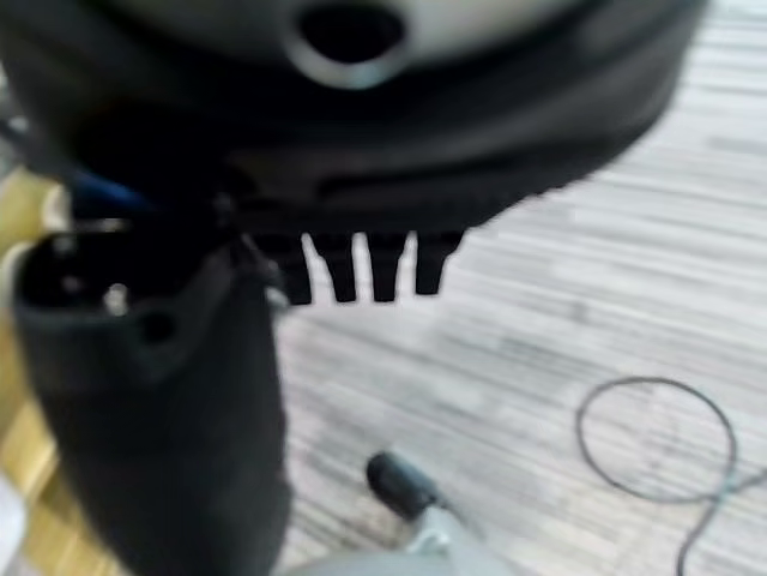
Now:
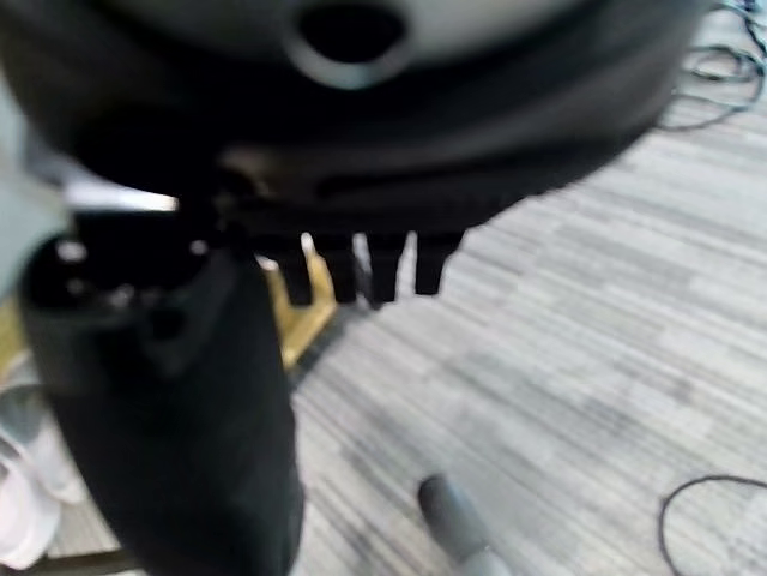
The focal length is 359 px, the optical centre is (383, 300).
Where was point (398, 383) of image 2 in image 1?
[331, 370]
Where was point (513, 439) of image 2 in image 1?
[444, 394]
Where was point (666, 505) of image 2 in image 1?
[581, 416]
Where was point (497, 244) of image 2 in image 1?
hidden
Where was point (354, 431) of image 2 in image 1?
[297, 427]
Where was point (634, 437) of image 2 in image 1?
[545, 363]
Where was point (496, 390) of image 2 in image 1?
[422, 353]
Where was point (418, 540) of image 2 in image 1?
[377, 512]
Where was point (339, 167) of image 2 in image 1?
on the gripper
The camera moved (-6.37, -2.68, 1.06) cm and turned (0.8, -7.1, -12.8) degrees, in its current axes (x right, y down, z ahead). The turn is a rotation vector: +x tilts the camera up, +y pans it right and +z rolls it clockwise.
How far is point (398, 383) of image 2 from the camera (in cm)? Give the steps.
In image 1: (331, 370)
Lens distortion: small
Corrected for the turn = (331, 370) rotated by (-0.8, 7.1, 12.8) degrees = (361, 366)
Disparity in x = 361 - 398 = -37 px
Pixels from centre = 361 - 383 = -22 px
Depth = (focal length * move right - pixels from centre * move ahead) / disparity = (359 * (-6.37) - (-22) * 1.06) / (-37) = (-2286.83 - (-23.32)) / (-37) = -2263.51 / (-37) = 61.2 cm
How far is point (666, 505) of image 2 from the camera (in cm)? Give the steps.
In image 1: (581, 416)
Lens distortion: small
Corrected for the turn = (581, 416) rotated by (-0.8, 7.1, 12.8) degrees = (610, 480)
Disparity in x = 610 - 666 = -56 px
Pixels from centre = 610 - 383 = 227 px
Depth = (focal length * move right - pixels from centre * move ahead) / disparity = (359 * (-6.37) - 227 * 1.06) / (-56) = (-2286.83 - 240.62) / (-56) = -2527.45 / (-56) = 45.1 cm
